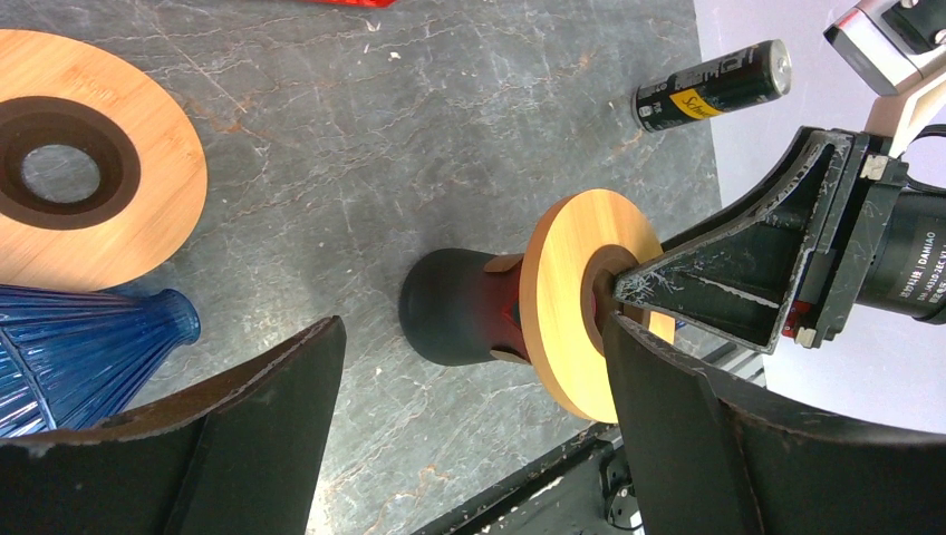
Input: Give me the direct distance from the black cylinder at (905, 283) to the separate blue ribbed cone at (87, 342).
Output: 350 millimeters.
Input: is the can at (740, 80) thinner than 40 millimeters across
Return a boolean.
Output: False
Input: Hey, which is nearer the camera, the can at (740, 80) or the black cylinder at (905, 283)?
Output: The black cylinder.
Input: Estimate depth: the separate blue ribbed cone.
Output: 204 millimeters.
